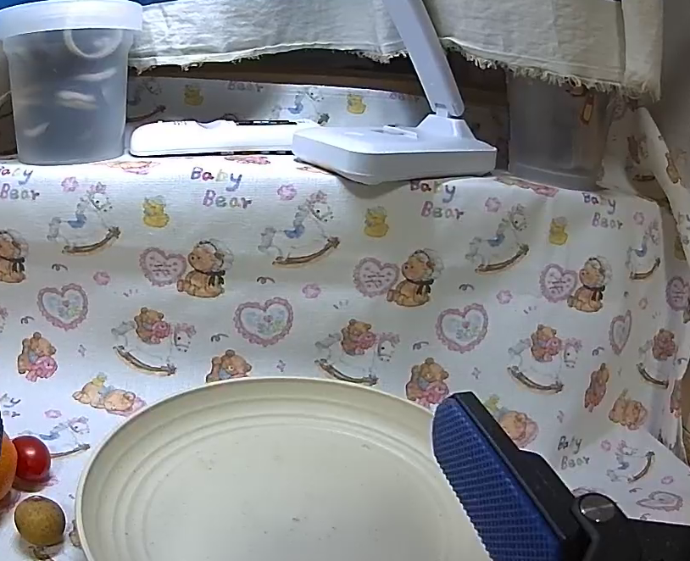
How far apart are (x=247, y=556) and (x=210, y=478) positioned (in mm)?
56

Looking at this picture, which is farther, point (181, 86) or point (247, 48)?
point (181, 86)

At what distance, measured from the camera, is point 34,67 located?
261 mm

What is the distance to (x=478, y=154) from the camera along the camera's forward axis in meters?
0.34

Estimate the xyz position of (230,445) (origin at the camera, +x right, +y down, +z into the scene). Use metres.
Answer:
(-0.060, 0.092, 0.273)

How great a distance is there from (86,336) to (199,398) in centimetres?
9.6

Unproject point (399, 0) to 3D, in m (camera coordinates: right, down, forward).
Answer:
(0.043, -0.176, 0.299)

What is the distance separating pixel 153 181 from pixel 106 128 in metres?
0.06

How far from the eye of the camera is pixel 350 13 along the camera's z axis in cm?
37.5

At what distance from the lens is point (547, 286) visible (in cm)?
34.1

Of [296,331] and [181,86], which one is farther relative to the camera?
[181,86]

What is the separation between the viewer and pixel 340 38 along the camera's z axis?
386 millimetres

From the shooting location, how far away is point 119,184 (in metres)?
0.28

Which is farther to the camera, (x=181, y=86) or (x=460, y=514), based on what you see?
(x=181, y=86)

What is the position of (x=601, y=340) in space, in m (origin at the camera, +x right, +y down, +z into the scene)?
(0.185, 0.044, 0.337)

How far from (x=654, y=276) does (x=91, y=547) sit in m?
0.40

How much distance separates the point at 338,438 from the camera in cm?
29.0

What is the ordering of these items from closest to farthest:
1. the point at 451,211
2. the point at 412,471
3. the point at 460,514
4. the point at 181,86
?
the point at 460,514, the point at 412,471, the point at 451,211, the point at 181,86

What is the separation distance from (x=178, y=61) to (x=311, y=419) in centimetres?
25.2

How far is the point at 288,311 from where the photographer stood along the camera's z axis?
325 millimetres

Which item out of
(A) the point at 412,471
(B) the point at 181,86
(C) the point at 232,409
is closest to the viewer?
(A) the point at 412,471

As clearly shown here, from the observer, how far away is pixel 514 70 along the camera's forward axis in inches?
11.59

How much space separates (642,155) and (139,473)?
41.0 centimetres
